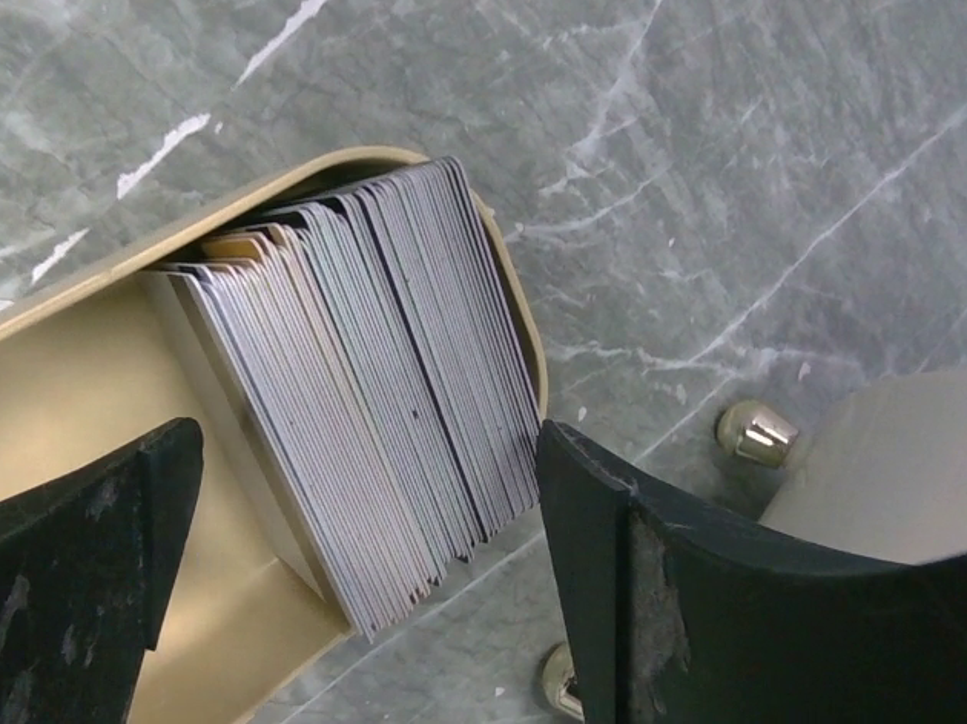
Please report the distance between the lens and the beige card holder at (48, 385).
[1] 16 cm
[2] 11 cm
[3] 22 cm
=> [1] 16 cm
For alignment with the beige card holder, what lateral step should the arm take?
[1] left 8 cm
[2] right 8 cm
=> [1] left 8 cm
